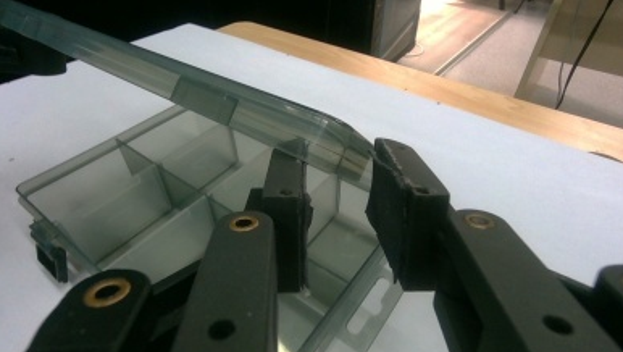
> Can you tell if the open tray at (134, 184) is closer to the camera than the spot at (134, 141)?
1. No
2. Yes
2
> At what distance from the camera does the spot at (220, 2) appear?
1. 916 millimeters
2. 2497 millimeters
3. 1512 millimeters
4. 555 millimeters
1
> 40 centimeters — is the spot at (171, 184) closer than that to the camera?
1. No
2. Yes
2
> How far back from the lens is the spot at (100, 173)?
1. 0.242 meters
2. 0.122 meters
1
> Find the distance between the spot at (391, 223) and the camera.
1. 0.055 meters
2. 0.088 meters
2
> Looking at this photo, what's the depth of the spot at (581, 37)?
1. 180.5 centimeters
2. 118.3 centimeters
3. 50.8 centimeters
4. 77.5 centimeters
2
